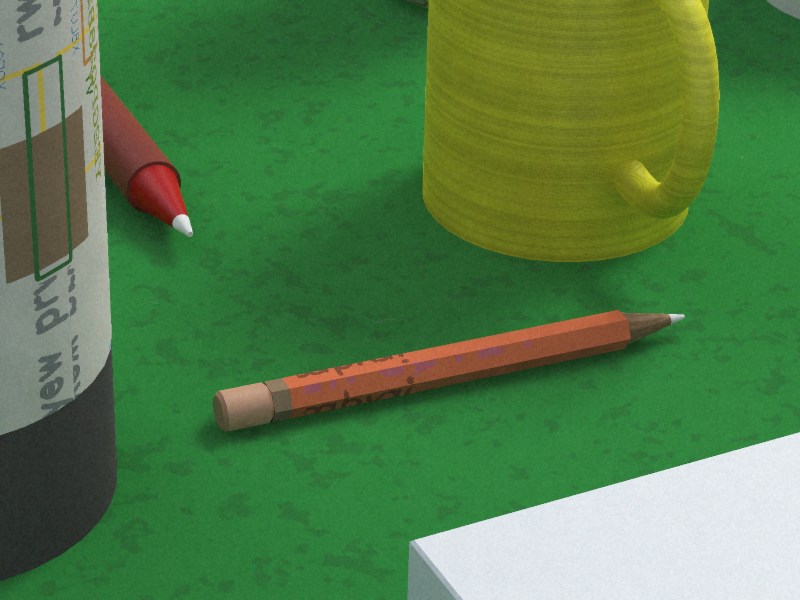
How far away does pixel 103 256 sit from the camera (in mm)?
555

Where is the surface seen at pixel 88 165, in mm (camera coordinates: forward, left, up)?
(534, 69, 30)

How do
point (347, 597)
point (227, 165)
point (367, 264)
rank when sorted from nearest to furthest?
point (347, 597), point (367, 264), point (227, 165)

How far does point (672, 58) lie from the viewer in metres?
0.670

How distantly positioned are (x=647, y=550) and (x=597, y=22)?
18.0 cm

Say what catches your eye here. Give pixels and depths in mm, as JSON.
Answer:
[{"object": "mug", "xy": [567, 122], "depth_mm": 668}]

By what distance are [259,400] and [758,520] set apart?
138 mm

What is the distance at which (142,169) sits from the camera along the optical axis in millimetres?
700

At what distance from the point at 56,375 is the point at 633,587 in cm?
13.7

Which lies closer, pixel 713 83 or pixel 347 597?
pixel 347 597

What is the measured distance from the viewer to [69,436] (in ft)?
1.824

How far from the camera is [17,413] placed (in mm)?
540

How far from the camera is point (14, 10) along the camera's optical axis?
493 mm

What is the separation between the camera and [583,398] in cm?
63.1

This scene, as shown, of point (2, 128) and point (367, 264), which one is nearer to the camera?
point (2, 128)

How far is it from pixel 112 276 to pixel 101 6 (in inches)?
7.18

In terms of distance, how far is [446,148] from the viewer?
2.274 feet

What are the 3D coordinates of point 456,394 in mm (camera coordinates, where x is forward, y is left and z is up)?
(631, -15, -25)
